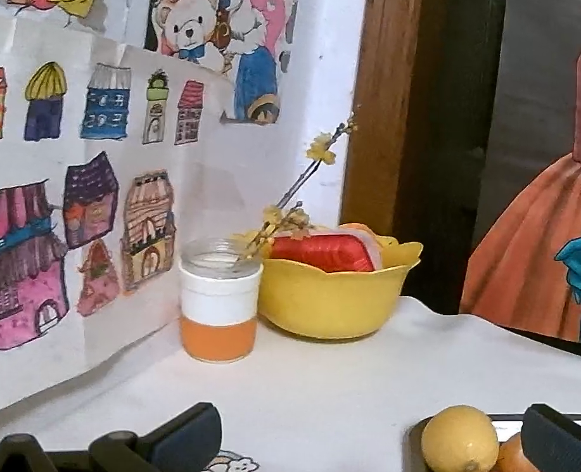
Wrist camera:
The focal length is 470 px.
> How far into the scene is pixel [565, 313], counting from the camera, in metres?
The camera is 0.755 m from pixel [565, 313].
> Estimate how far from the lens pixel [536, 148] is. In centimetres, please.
I'd estimate 73.3 cm.
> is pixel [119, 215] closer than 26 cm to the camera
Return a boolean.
false
